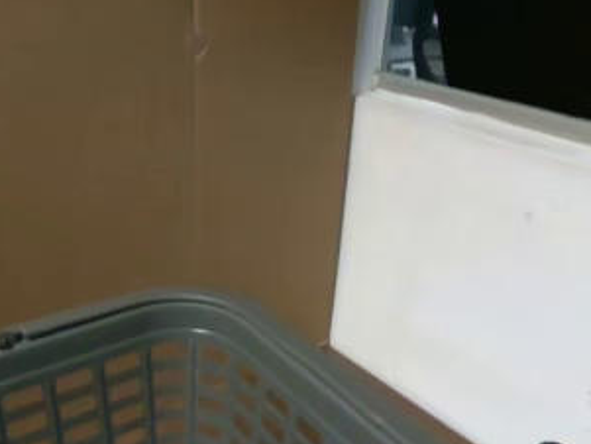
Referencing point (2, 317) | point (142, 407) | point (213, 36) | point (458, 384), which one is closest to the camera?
point (142, 407)

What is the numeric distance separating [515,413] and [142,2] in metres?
0.558

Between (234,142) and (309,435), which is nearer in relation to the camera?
(309,435)

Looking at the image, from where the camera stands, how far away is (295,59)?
68.4cm

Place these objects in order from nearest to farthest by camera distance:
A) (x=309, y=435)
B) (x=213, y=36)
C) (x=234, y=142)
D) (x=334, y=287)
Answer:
(x=309, y=435), (x=213, y=36), (x=234, y=142), (x=334, y=287)

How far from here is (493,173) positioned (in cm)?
65.7

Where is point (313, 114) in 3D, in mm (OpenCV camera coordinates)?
(19, -120, 726)

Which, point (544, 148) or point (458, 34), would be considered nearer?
point (544, 148)

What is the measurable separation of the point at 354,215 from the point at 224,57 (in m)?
0.280

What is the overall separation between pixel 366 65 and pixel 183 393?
0.448 metres

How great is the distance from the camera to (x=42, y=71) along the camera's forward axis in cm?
50.8

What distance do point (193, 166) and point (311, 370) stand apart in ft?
1.011

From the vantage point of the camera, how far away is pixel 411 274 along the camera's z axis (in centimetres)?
76.0

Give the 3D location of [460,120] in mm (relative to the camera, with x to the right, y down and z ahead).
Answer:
(170, -104, 677)

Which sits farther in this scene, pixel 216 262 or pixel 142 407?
pixel 216 262

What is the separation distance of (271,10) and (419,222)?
28.4cm

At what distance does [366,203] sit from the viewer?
2.596ft

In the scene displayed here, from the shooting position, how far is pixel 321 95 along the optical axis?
726 millimetres

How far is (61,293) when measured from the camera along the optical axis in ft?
1.927

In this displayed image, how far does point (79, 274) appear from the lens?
1.946 feet

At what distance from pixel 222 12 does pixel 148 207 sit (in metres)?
0.197

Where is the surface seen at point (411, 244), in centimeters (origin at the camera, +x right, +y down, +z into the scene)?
(13.4, 2.7, 75.1)

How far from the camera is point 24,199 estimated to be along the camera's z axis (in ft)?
1.749
